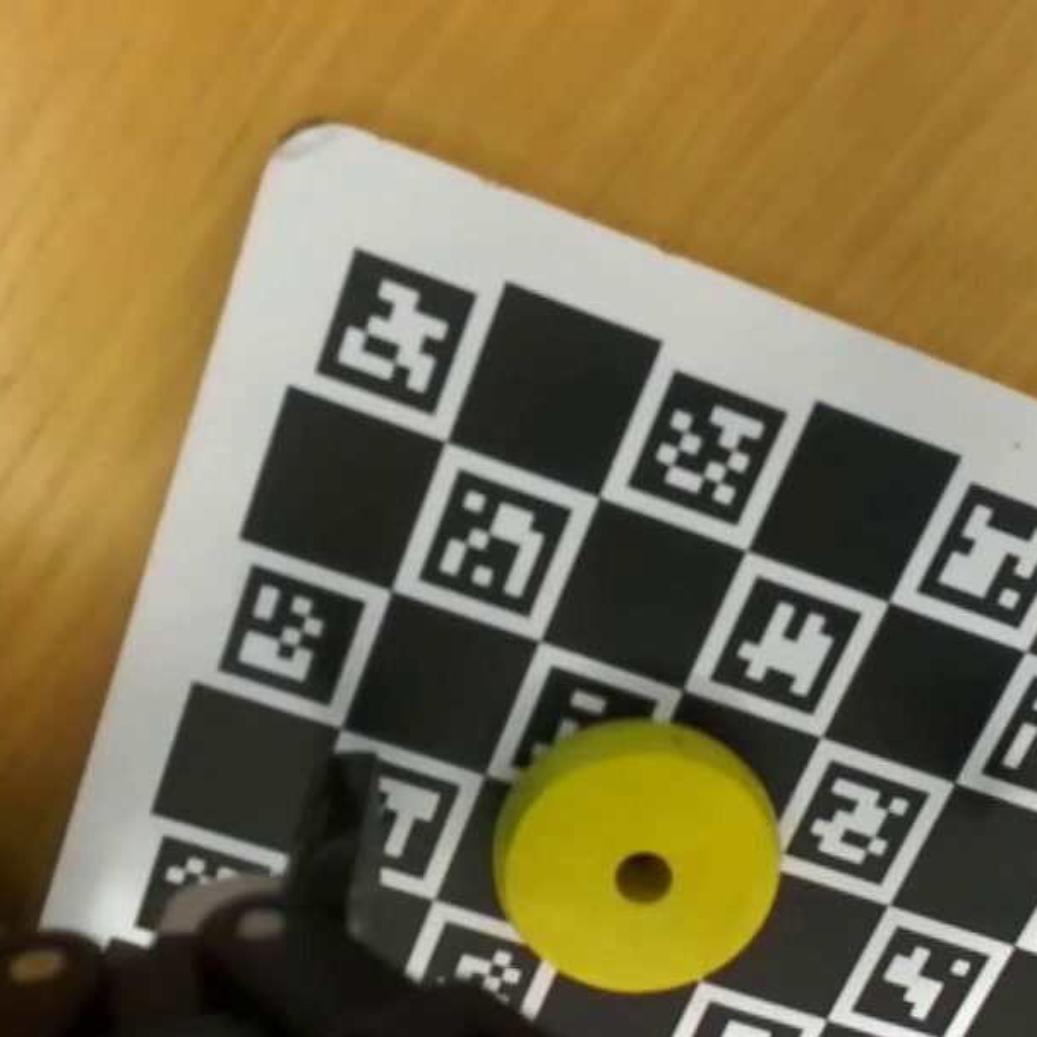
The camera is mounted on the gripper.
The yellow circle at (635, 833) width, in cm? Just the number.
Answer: 3.6
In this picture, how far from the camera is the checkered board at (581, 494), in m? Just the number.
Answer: 0.155
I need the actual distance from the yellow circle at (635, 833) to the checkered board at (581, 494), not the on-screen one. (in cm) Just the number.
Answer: 4.3
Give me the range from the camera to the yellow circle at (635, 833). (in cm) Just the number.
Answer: 15.9
